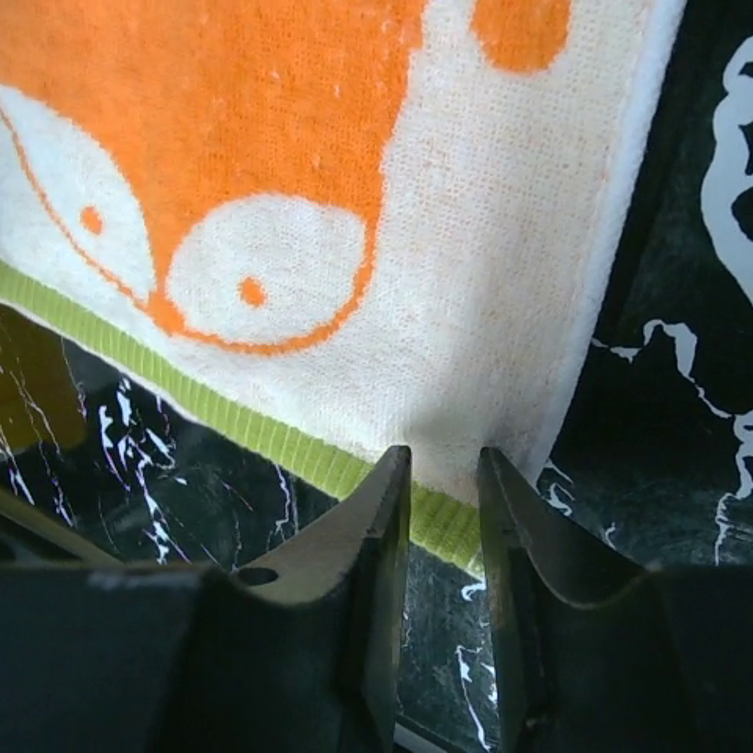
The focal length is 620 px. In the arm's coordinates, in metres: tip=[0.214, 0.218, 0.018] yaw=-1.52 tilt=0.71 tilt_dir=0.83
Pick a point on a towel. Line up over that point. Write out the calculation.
Towel: at (336, 157)
Where the gripper would land: (447, 460)
Error right in the picture ≈ -0.029 m
Error up in the picture ≈ 0.070 m
Picture right, in the arm's axes = (cos(yaw), sin(yaw)) = (cos(-1.52), sin(-1.52)) = (0.051, -0.999)
Picture up, in the arm's axes = (-sin(yaw), cos(yaw)) = (0.999, 0.051)
Move = error right · picture right + error up · picture up = -0.029 · (0.051, -0.999) + 0.070 · (0.999, 0.051) = (0.068, 0.033) m
Goal = tip + move = (0.214, 0.218) + (0.068, 0.033) = (0.282, 0.251) m
Length of the move = √(0.068² + 0.033²) = 0.076 m
Lined up before the move (within 0.02 m)? 0.076 ≥ 0.02, so no
